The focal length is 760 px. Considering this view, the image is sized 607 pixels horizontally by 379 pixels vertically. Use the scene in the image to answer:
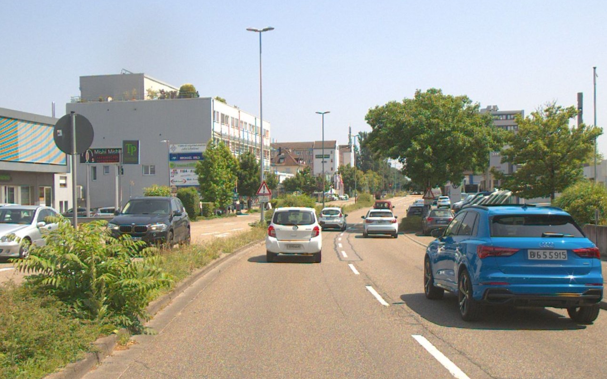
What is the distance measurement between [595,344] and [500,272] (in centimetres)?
146

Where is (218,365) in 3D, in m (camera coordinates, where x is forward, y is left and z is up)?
(7.43, 0.84, -1.65)

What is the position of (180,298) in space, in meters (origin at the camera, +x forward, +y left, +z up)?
(12.74, 2.06, -1.74)

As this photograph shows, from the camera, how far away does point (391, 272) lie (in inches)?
723

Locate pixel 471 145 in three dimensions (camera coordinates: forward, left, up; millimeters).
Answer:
(46563, -10123, 2527)

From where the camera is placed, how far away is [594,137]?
1177 inches

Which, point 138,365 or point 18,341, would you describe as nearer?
point 18,341

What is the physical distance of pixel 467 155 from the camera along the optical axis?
47.0 m

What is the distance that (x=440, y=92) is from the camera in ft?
169

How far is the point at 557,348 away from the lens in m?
8.49

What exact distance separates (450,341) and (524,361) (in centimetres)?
118

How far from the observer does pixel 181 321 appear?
1001cm

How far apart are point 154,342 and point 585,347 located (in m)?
4.84

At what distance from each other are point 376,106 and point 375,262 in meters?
36.6

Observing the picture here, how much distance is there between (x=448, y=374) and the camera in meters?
7.06

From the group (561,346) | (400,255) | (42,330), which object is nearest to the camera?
(42,330)

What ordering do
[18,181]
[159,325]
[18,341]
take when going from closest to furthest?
1. [18,341]
2. [159,325]
3. [18,181]

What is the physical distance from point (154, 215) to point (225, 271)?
19.6 ft

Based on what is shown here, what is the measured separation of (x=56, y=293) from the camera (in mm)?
8994

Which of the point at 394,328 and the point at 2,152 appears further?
the point at 2,152

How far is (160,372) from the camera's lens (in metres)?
7.13

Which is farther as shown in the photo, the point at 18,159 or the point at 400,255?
the point at 18,159

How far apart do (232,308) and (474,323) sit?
11.9 feet
